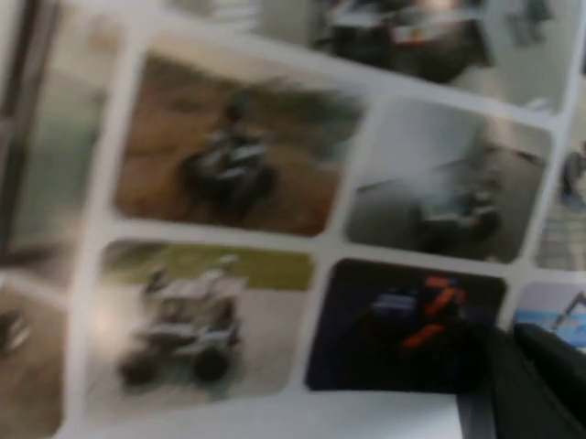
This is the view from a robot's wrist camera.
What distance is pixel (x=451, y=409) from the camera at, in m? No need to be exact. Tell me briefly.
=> The camera is separated from pixel (x=451, y=409) by 0.11 meters.
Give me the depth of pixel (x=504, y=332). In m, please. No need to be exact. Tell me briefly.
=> The estimated depth of pixel (x=504, y=332) from the camera is 0.11 meters.
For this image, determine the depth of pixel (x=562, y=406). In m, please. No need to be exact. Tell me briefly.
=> From the lens, pixel (x=562, y=406) is about 0.08 meters away.
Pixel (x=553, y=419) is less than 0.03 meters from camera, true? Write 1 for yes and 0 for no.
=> 0
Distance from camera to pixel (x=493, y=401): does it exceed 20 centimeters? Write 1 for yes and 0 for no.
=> 0
